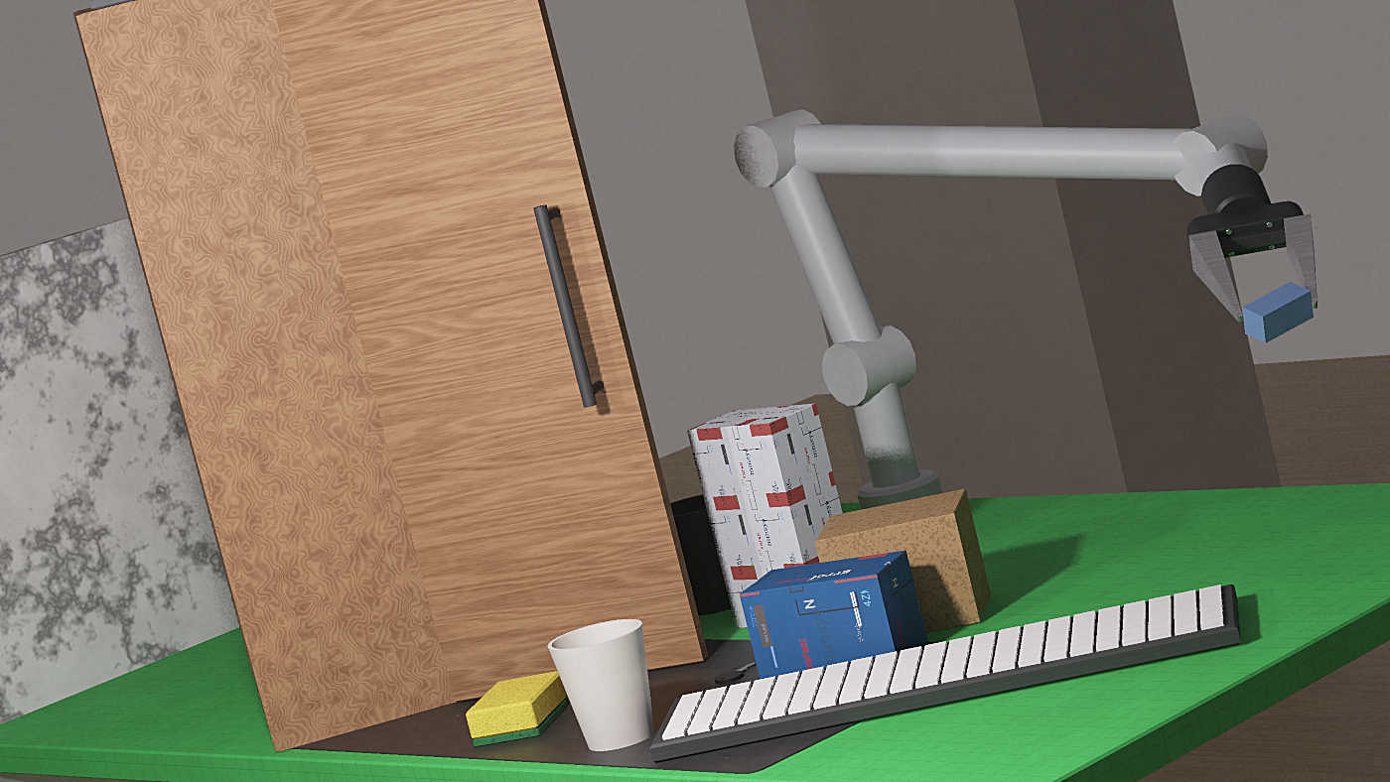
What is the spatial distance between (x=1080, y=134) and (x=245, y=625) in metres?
0.847

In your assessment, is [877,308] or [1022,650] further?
[877,308]

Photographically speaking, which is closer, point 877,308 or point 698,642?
point 698,642

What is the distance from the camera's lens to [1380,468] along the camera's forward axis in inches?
268.80

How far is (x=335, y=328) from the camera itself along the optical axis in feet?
9.539

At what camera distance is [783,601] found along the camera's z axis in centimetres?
272.7

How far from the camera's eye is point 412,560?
2.940m

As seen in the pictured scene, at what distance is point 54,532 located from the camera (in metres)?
3.385

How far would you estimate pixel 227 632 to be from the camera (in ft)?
11.510

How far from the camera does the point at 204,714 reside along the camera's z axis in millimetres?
3161

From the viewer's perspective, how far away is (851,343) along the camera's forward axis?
126.41 inches

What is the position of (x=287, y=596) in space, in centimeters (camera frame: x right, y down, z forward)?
(-33.4, 16.9, 292.5)

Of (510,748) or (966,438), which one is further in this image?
(966,438)

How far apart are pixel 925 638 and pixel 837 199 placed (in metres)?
3.102

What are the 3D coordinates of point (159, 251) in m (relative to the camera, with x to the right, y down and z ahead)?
(-0.432, -0.112, 2.875)

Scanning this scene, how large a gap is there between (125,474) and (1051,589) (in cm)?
103.1

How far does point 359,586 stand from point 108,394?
597 millimetres
